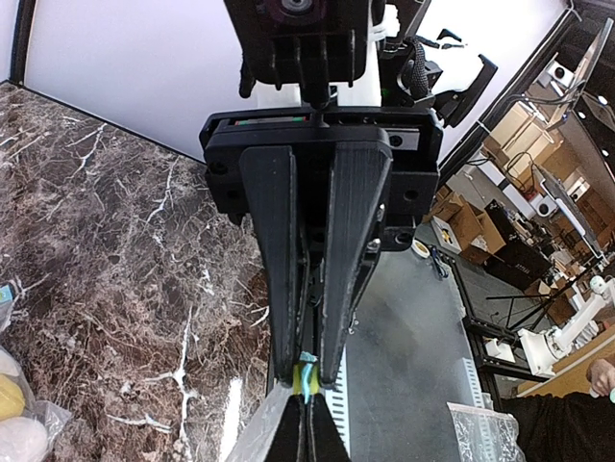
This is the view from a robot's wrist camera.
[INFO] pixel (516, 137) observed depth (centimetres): 344
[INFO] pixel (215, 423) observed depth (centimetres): 33
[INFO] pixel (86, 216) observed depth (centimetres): 41
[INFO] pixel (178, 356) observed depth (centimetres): 36
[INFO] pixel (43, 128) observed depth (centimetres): 46
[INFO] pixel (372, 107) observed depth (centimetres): 13
